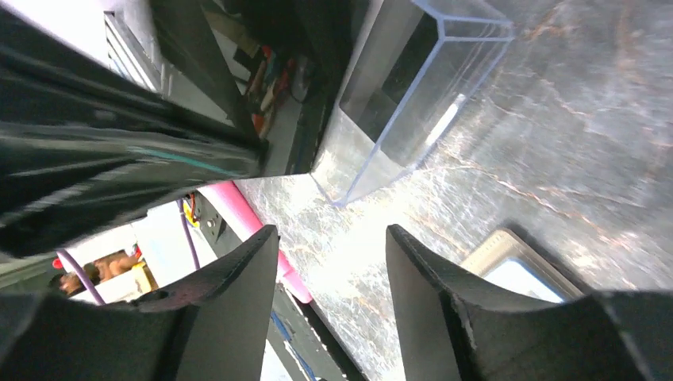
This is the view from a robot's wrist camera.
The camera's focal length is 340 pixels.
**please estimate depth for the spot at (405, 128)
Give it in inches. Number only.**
7.8

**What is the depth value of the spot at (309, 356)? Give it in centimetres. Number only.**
37.2

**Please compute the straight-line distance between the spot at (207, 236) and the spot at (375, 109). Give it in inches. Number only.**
14.0

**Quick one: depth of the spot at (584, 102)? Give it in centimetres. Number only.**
13.4

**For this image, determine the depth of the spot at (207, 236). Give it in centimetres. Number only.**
47.8

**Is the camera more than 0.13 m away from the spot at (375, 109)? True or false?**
True.

